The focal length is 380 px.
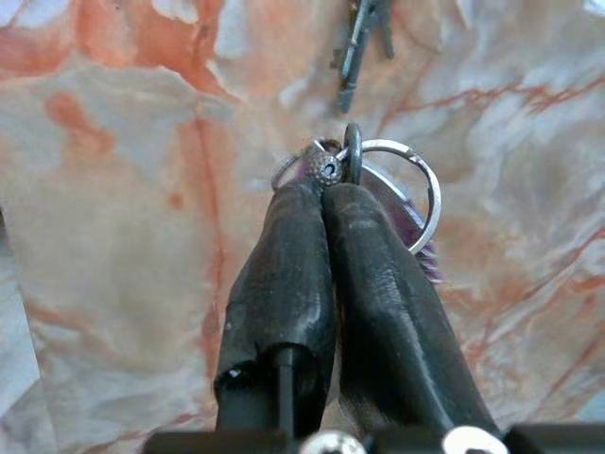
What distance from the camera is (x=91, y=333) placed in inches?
11.90

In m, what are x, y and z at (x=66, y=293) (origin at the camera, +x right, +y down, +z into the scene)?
(-0.172, 0.056, 0.278)

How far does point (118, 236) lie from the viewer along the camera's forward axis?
0.263 metres

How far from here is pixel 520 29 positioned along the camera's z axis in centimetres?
25.5

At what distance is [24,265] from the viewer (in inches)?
10.14

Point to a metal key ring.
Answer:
(408, 184)

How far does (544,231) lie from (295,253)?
39.2 cm

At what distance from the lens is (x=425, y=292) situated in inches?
2.39

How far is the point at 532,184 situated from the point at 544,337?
258 mm

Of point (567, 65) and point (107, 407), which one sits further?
point (107, 407)

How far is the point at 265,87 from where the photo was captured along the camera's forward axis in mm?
235

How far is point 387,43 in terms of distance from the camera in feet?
0.778

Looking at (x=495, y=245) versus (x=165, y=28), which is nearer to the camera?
(x=165, y=28)

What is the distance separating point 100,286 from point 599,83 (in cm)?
41.1

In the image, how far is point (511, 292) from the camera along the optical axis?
1.355ft

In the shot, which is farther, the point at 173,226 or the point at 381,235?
the point at 173,226

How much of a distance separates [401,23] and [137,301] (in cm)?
27.1

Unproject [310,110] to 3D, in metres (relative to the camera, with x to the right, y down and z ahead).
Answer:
(0.006, -0.070, 0.249)
